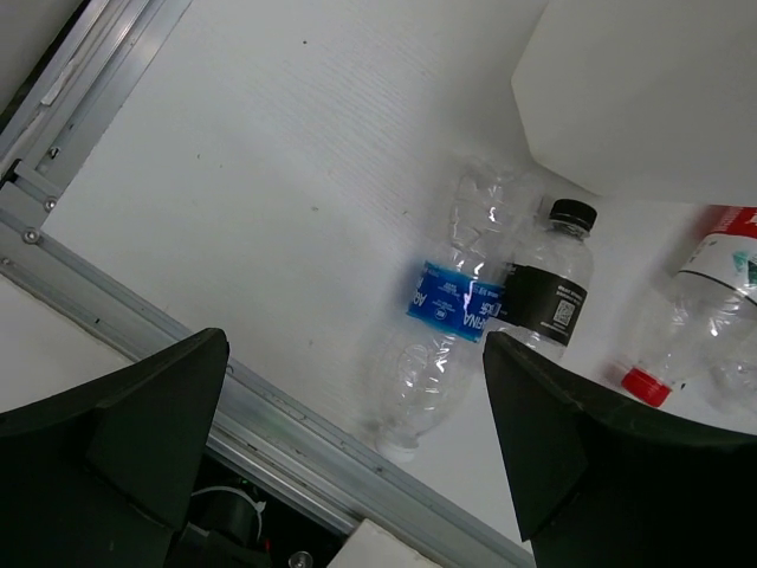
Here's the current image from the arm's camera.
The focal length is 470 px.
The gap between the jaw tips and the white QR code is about 22.0 cm.
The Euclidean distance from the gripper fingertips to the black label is 21.0 cm.
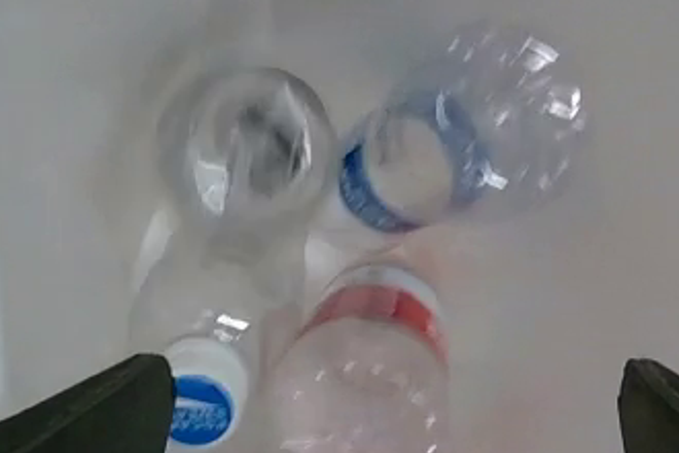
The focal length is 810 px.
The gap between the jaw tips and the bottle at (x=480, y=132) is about 18.5 cm.
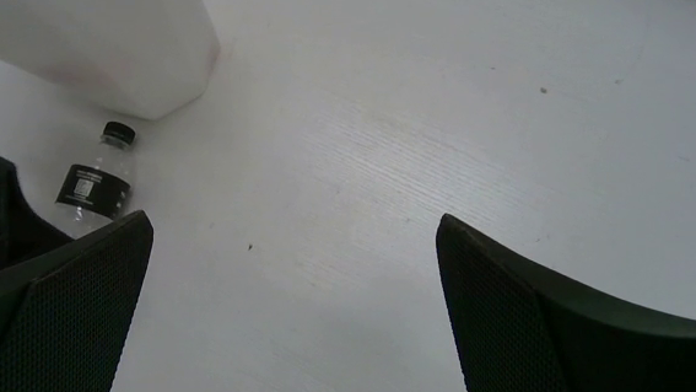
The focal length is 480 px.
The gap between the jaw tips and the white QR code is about 39.6 cm.
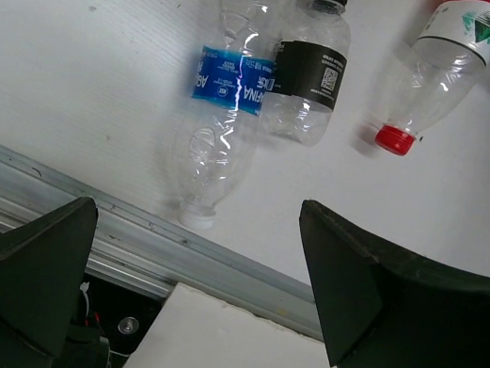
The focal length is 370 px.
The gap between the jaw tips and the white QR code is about 19.1 cm.
